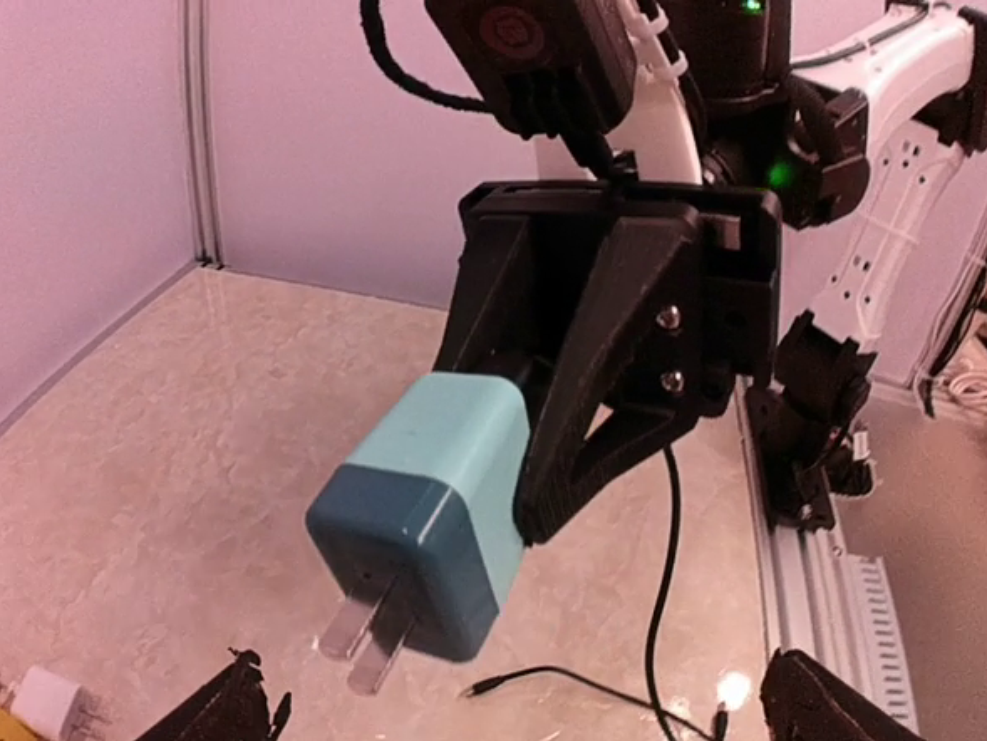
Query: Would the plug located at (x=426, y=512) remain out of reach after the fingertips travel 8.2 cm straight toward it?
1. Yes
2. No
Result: 2. No
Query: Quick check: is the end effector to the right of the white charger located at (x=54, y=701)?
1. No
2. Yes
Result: 2. Yes
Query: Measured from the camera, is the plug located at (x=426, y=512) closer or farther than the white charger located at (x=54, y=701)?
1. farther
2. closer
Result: 2. closer
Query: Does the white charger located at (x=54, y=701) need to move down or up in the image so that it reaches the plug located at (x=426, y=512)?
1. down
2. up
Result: 2. up
